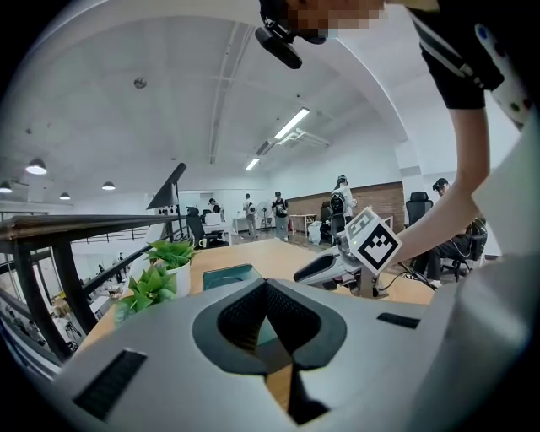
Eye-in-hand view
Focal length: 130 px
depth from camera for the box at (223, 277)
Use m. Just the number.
0.301

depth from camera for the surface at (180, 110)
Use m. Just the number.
2.156

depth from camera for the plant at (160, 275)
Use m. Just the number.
0.241

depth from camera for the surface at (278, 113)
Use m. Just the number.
2.707

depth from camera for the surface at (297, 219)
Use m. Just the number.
4.979

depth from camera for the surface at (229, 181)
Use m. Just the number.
5.621

